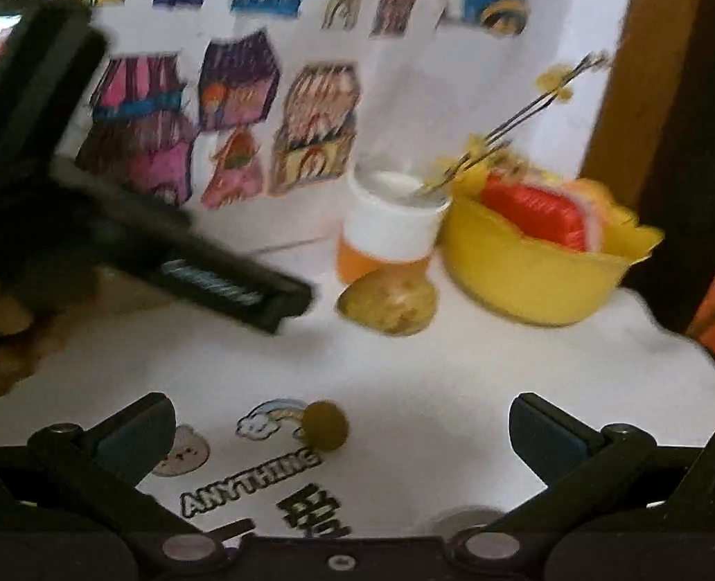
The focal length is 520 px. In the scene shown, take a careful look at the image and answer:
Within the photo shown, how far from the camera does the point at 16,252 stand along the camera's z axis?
152 mm

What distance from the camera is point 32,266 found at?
16.3 centimetres

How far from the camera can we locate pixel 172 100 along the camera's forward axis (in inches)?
11.24

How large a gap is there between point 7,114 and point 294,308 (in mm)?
122

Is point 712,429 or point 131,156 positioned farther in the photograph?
point 712,429

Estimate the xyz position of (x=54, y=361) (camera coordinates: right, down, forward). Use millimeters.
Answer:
(-198, 48, 297)

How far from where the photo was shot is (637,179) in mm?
490

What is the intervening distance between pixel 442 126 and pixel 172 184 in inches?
10.33

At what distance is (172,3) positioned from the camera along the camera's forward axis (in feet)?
0.82

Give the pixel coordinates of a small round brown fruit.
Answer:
(326, 424)

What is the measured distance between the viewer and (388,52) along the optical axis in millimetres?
380

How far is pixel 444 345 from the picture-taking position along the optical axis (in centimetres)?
40.6

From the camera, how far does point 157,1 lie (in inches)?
9.64

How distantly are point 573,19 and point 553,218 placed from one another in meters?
0.27

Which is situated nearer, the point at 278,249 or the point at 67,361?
the point at 67,361

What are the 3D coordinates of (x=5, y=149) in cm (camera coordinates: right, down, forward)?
(-10.5, -4.1, 12.4)

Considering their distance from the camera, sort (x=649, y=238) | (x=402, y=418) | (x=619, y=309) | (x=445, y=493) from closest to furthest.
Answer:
(x=445, y=493) < (x=402, y=418) < (x=649, y=238) < (x=619, y=309)

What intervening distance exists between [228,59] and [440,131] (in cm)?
23.7
